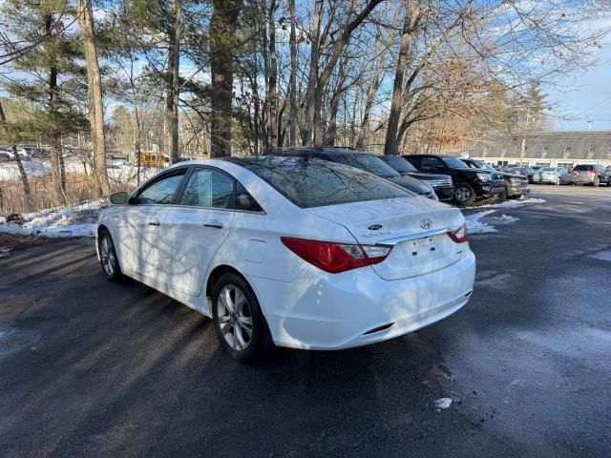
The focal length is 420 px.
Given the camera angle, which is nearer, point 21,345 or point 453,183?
point 21,345

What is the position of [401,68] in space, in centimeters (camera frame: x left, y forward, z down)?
(-394, 1709, -660)

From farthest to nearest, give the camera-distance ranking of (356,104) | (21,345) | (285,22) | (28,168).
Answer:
(356,104)
(28,168)
(285,22)
(21,345)

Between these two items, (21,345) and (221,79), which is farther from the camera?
(221,79)

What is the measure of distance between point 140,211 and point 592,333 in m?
4.65

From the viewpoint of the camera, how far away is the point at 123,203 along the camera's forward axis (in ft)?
16.1

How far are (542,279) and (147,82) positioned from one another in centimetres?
1253

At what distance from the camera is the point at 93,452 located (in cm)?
232

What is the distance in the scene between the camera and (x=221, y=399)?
2.81 metres

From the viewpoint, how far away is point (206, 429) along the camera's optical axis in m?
2.49

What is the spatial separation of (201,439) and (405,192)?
8.44ft

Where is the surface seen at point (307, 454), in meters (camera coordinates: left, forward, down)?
(-0.01, 2.29, 1.24)

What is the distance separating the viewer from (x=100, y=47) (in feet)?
44.6

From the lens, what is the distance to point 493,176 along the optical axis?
1491cm

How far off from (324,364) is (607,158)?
74.0 metres

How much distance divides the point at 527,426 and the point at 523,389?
1.43 feet

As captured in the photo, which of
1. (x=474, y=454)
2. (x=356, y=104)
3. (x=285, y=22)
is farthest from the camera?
(x=356, y=104)

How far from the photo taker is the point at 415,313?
9.50 feet

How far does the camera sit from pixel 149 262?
173 inches

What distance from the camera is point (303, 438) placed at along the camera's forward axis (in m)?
2.42

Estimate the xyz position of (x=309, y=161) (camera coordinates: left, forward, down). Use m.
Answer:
(-0.04, 4.05, -0.65)

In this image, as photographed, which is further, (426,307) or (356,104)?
(356,104)

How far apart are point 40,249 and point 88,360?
15.7 ft
